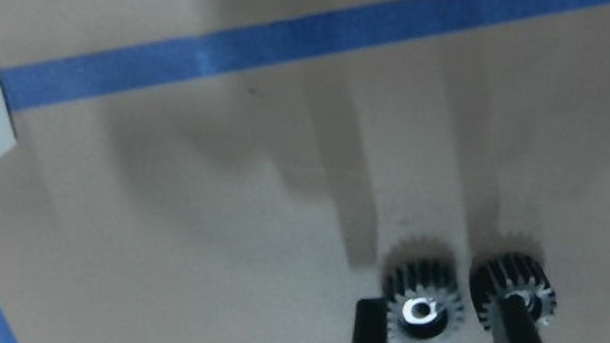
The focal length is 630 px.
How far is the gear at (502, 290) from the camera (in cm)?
17.3
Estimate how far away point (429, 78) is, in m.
0.15
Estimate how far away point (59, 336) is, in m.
0.17
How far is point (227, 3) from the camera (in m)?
0.14
